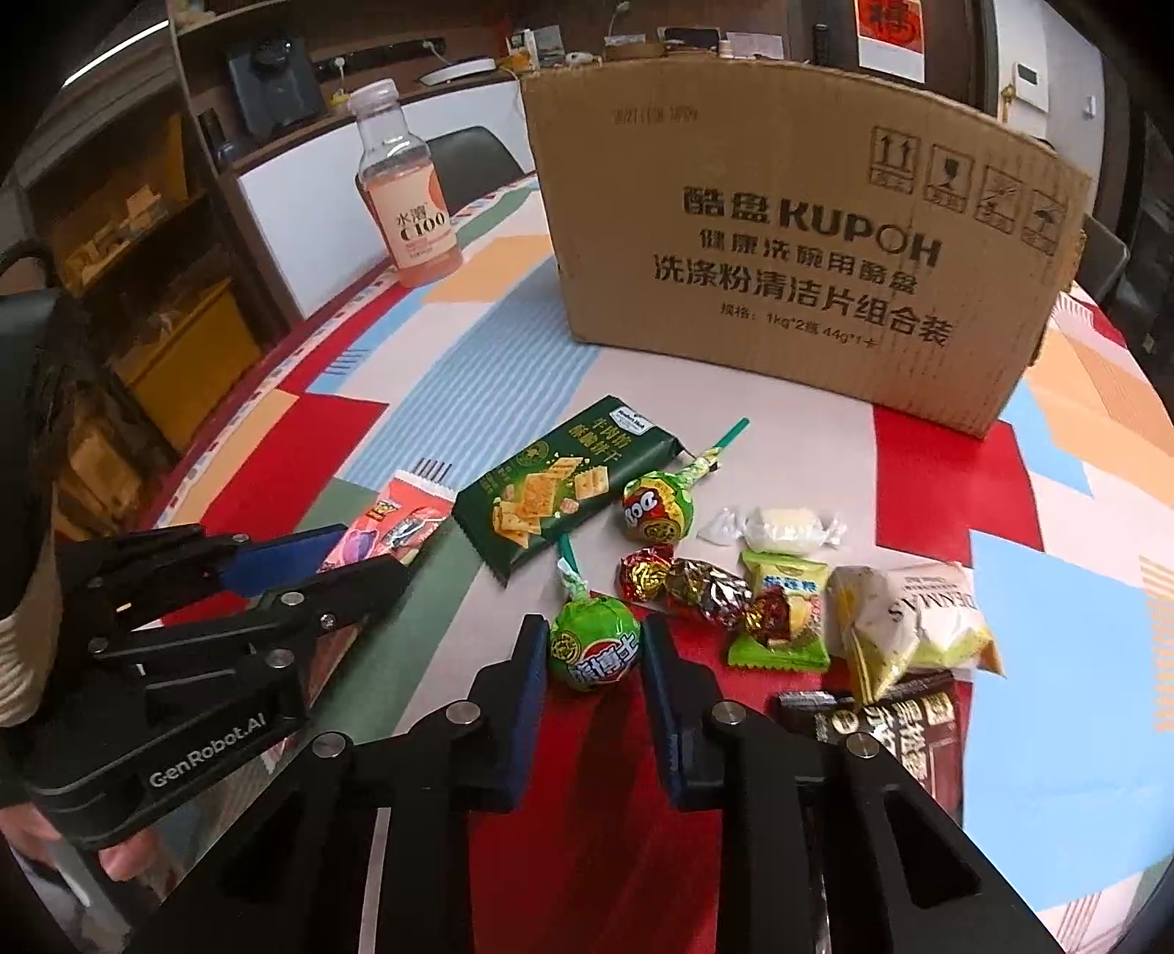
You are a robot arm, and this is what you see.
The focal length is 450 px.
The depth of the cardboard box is 12.6 cm.
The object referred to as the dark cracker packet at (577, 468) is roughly 8.4 cm long.
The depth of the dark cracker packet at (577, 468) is 17.1 cm.
